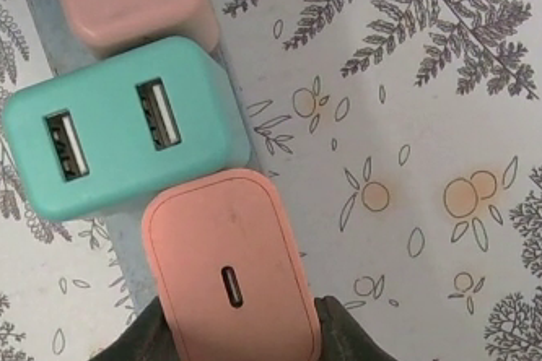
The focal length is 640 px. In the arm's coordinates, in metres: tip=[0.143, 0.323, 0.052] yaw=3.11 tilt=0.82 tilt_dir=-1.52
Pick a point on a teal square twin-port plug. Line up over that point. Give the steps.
Teal square twin-port plug: pixel (127, 127)
Spot straight below the gripper: (251, 308)
Offset right in the image ≈ -0.019 m
Offset up in the image ≈ 0.038 m
Image right, in the arm's axes = (cos(yaw), sin(yaw)) = (cos(3.11), sin(3.11)) = (-1.000, 0.032)
Image up, in the arm's axes = (-sin(yaw), cos(yaw)) = (-0.032, -1.000)
Move = offset right × image right + offset up × image up = -0.019 × (-1.000, 0.032) + 0.038 × (-0.032, -1.000) = (0.018, -0.039) m
Goal = tip + move = (0.143, 0.323) + (0.018, -0.039) = (0.161, 0.284) m
Length of the move = √(0.018² + (-0.039)²) = 0.043 m
Already lined up (within 0.02 m)? 0.043 ≥ 0.02, so no
